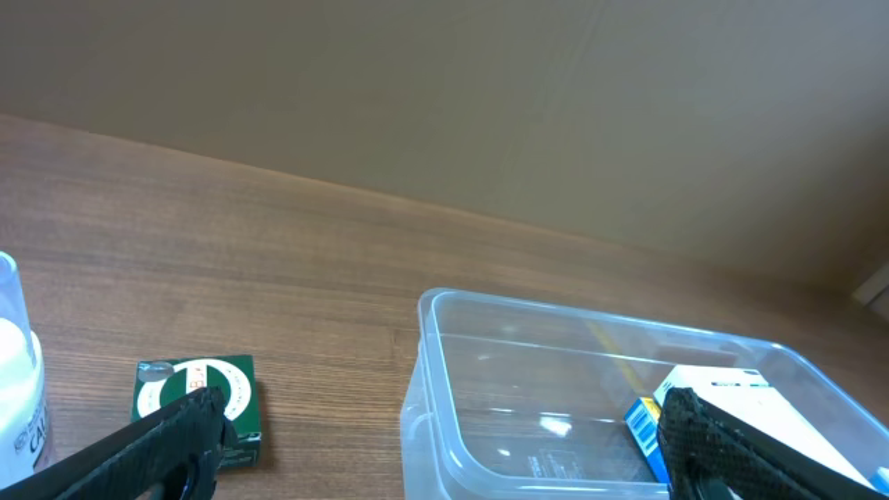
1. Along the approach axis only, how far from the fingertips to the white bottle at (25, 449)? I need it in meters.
0.037 m
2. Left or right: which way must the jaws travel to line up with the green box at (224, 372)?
left
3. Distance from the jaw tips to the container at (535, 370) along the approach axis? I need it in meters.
0.187 m
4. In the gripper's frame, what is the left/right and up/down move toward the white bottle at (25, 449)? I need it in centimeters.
14.4 cm left and 5.7 cm down
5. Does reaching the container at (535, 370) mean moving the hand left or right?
right
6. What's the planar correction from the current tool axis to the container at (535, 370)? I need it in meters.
0.066 m right and 0.151 m down
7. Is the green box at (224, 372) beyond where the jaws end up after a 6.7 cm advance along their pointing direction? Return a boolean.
true
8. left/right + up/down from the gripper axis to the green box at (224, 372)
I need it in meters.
0.131 m left and 0.110 m down
